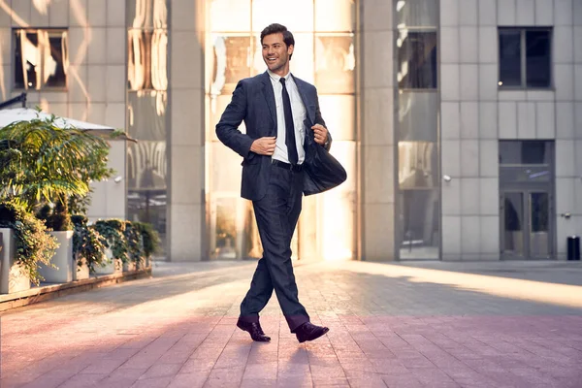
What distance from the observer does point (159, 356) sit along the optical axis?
19.3ft

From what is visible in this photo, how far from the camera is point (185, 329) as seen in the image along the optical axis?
763 cm

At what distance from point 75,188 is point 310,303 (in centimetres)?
369

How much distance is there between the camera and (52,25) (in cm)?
2862

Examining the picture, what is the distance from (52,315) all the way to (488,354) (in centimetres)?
480

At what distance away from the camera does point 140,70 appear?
28.6 m

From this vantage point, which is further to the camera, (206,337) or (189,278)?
(189,278)

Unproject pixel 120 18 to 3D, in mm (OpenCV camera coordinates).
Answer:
(-5398, -5552, 28484)

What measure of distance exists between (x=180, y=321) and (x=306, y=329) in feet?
8.37

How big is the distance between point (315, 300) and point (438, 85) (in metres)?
18.2

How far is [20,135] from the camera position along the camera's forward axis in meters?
12.6

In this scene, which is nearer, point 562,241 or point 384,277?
point 384,277

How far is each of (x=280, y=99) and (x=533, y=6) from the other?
24349 millimetres

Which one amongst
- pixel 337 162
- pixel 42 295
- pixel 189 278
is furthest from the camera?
pixel 189 278

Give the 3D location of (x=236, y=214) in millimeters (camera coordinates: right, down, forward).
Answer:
(-1744, 664, 28594)

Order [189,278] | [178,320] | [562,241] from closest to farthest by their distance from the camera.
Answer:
[178,320]
[189,278]
[562,241]

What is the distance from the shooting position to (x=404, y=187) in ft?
93.4

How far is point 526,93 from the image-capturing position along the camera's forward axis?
2872 cm

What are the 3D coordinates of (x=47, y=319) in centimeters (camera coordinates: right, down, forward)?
(-233, 120, 859)

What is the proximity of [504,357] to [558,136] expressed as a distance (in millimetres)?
23980

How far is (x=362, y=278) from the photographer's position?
17688 mm

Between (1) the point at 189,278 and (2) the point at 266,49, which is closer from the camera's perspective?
(2) the point at 266,49

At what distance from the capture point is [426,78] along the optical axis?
94.1ft
